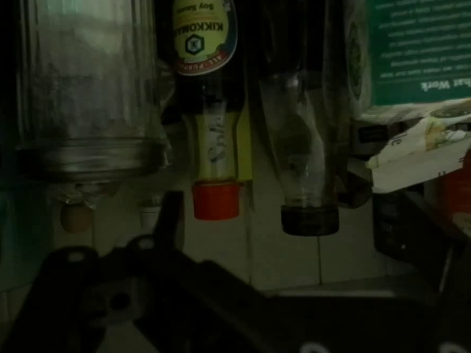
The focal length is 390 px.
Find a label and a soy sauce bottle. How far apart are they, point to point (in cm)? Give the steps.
Label: at (205, 13), depth: about 24.2 cm
Soy sauce bottle: at (207, 63), depth: about 24.4 cm
Gap in the image plane: about 3.0 cm
Depth gap = 24.4 - 24.2 = 0.2 cm
Distance = sqrt(gap in the image plane^2 + depth gap^2) = sqrt(3.0^2 + 0.2^2) = 3.0 cm
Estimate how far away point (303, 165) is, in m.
0.27
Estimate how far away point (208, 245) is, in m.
0.43
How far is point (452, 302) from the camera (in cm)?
8.4
